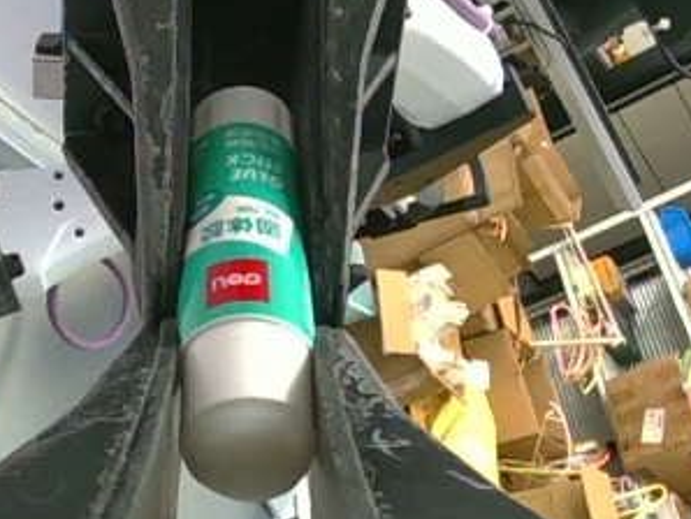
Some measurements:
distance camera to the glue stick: 5 inches.
